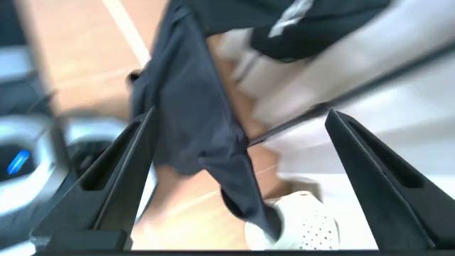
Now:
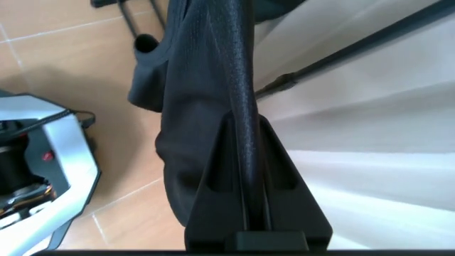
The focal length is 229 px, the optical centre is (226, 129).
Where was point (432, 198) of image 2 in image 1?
out of view
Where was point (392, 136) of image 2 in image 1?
[425, 160]
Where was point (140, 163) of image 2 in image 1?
[187, 181]
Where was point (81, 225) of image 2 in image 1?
[135, 233]
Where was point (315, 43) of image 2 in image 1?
[347, 76]
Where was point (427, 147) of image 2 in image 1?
out of view
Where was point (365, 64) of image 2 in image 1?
[394, 94]
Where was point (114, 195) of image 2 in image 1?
[164, 208]
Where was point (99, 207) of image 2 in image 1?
[150, 218]
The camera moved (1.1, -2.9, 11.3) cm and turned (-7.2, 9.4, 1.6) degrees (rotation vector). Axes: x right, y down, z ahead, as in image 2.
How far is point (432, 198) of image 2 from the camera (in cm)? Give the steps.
Same point in image 1: out of view, so can't triangulate
Depth ≈ 48.2 cm
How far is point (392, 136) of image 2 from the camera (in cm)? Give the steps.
Same point in image 1: (425, 160)
Lens distortion: small
Corrected for the turn = (425, 160) rotated by (7.2, -9.4, -1.6) degrees = (366, 125)
Parallax in x = 366 − 392 = -26 px
Pixels from centre = 366 − 226 = 140 px
Depth = (focal length × move right − pixels from centre × move ahead) ÷ parallax = (229 × 1.1 − 140 × 11.3) ÷ (-26) = (251.9 − 1582) ÷ (-26) = -1330.1 ÷ (-26) = 51.2 cm
